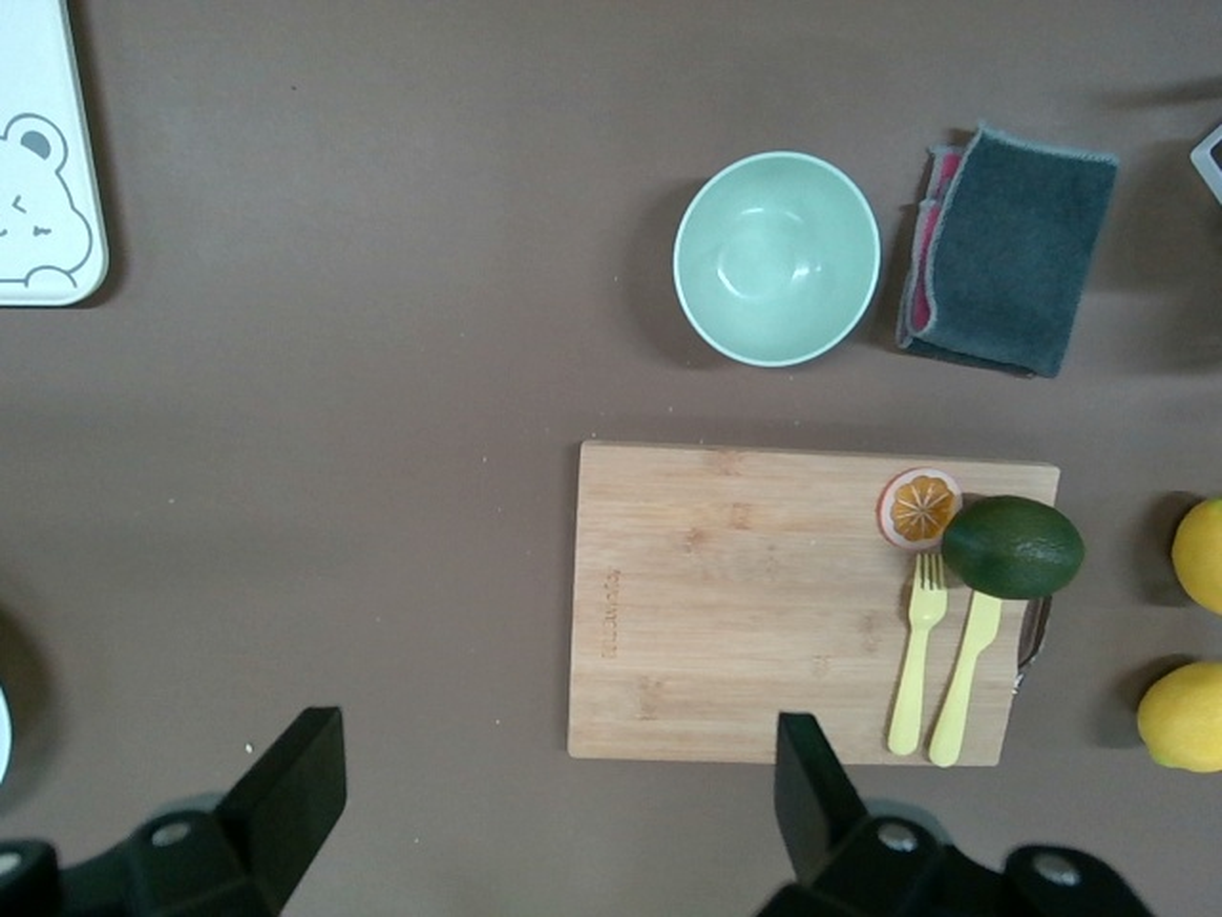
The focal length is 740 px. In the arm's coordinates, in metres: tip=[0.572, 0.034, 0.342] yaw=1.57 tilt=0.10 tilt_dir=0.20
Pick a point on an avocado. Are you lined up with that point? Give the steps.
Avocado: at (1012, 547)
Going straight down, the gripper lands at: (582, 442)
Error right in the image ≈ 0.264 m
Error up in the image ≈ -0.059 m
Image right, in the arm's axes = (cos(yaw), sin(yaw)) = (cos(1.57), sin(1.57)) = (0.001, 1.000)
Image up, in the arm's axes = (-sin(yaw), cos(yaw)) = (-1.000, 0.001)
Move = error right * image right + error up * image up = 0.264 * (0.001, 1.000) + (-0.059) * (-1.000, 0.001) = (0.059, 0.264) m
Target = tip + move = (0.572, 0.034) + (0.059, 0.264) = (0.631, 0.298) m
Length of the move = sqrt(0.059^2 + 0.264^2) = 0.271 m
Lined up (within 0.02 m)? 0.271 >= 0.02, so no
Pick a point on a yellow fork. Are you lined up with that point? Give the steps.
Yellow fork: at (917, 648)
Going straight down, the gripper lands at: (582, 442)
Error right in the image ≈ 0.236 m
Error up in the image ≈ -0.154 m
Image right, in the arm's axes = (cos(yaw), sin(yaw)) = (cos(1.57), sin(1.57)) = (0.001, 1.000)
Image up, in the arm's axes = (-sin(yaw), cos(yaw)) = (-1.000, 0.001)
Move = error right * image right + error up * image up = 0.236 * (0.001, 1.000) + (-0.154) * (-1.000, 0.001) = (0.154, 0.236) m
Target = tip + move = (0.572, 0.034) + (0.154, 0.236) = (0.726, 0.270) m
Length of the move = sqrt(0.154^2 + 0.236^2) = 0.282 m
Lined up (within 0.02 m)? 0.282 >= 0.02, so no
